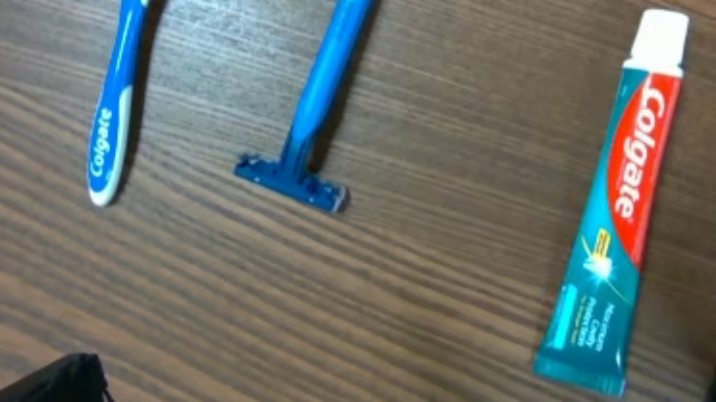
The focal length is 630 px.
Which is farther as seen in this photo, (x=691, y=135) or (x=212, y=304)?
(x=212, y=304)

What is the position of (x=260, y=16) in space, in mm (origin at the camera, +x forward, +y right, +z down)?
(241, -37, -71)

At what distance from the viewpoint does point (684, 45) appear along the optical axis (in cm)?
22.6

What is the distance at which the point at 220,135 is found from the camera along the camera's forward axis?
24.8 cm

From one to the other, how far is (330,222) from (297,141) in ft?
0.12

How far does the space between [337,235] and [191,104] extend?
0.251 ft

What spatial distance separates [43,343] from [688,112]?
272 millimetres

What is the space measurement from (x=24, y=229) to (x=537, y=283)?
0.21m

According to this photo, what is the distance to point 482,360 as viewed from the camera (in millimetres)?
249

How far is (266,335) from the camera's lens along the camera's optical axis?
25.7cm

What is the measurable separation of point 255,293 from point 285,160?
0.191 ft

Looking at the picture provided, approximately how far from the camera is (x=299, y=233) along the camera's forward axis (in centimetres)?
25.0

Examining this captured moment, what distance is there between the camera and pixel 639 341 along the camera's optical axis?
242mm

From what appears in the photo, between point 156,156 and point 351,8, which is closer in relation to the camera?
point 351,8

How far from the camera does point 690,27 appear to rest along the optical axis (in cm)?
22.5

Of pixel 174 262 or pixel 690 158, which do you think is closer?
pixel 690 158

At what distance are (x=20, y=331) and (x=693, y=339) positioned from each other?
0.887 ft

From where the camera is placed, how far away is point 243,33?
243 mm

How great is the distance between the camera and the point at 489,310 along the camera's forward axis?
0.809 ft

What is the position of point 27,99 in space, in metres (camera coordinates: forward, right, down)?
(0.254, -0.129, -0.041)

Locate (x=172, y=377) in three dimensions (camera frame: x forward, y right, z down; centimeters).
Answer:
(26.3, -7.4, 7.1)
